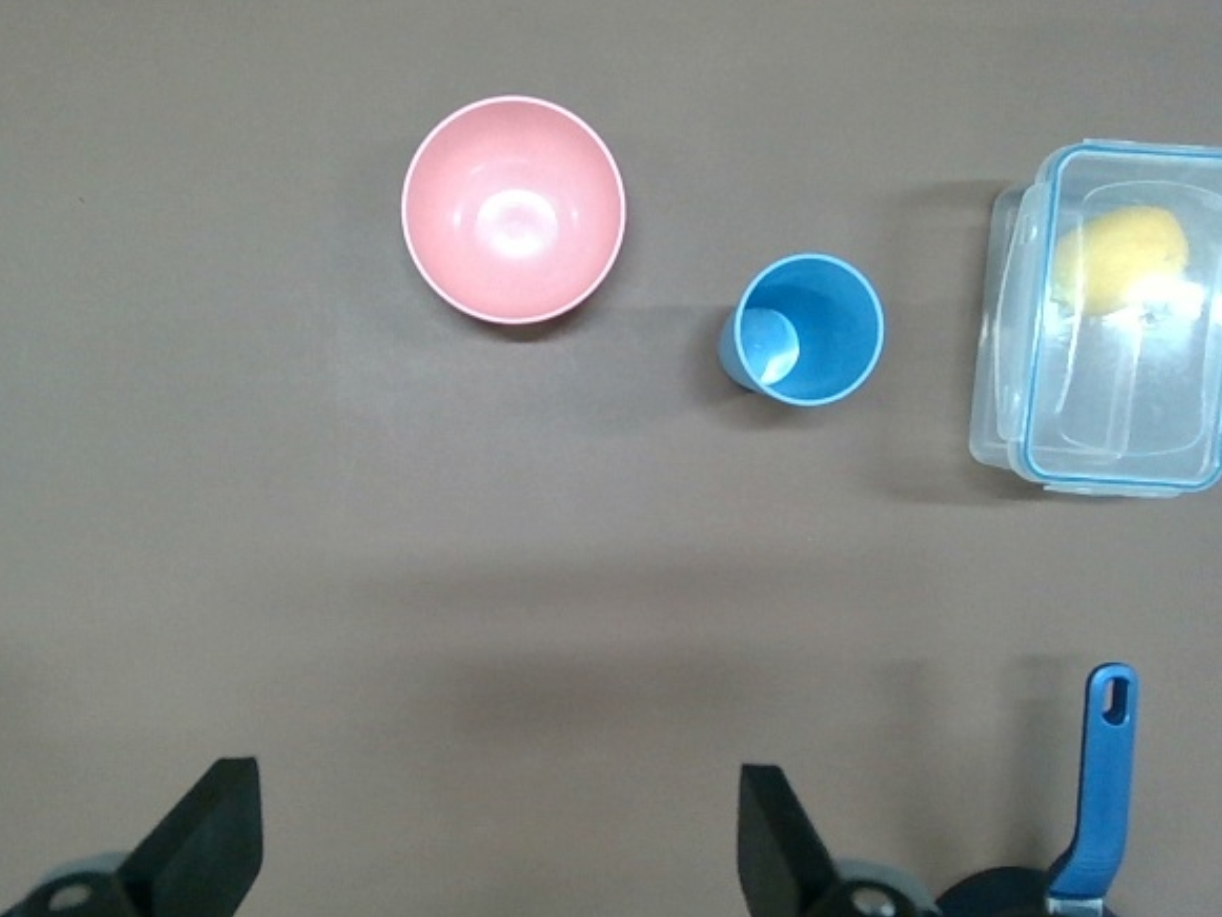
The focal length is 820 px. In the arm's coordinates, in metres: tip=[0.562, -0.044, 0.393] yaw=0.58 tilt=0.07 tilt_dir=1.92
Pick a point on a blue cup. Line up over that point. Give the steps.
Blue cup: pixel (800, 343)
Going straight down, the gripper lands at: (530, 545)
Offset right in the image ≈ 0.183 m
Offset up in the image ≈ 0.135 m
Image right, in the arm's axes = (cos(yaw), sin(yaw)) = (cos(0.58), sin(0.58)) = (0.836, 0.548)
Image up, in the arm's axes = (-sin(yaw), cos(yaw)) = (-0.548, 0.836)
Move = offset right × image right + offset up × image up = 0.183 × (0.836, 0.548) + 0.135 × (-0.548, 0.836) = (0.079, 0.213) m
Goal = tip + move = (0.562, -0.044) + (0.079, 0.213) = (0.641, 0.169) m
Length of the move = √(0.079² + 0.213²) = 0.227 m
Already lined up (within 0.02 m)? 0.227 ≥ 0.02, so no
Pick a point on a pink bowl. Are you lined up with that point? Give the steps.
Pink bowl: pixel (516, 192)
Going straight down, the gripper lands at: (530, 545)
Offset right in the image ≈ -0.005 m
Offset up in the image ≈ 0.233 m
Image right, in the arm's axes = (cos(yaw), sin(yaw)) = (cos(0.58), sin(0.58)) = (0.836, 0.548)
Image up, in the arm's axes = (-sin(yaw), cos(yaw)) = (-0.548, 0.836)
Move = offset right × image right + offset up × image up = -0.005 × (0.836, 0.548) + 0.233 × (-0.548, 0.836) = (-0.132, 0.192) m
Goal = tip + move = (0.562, -0.044) + (-0.132, 0.192) = (0.430, 0.148) m
Length of the move = √((-0.132)² + 0.192²) = 0.233 m
Lined up (within 0.02 m)? 0.233 ≥ 0.02, so no
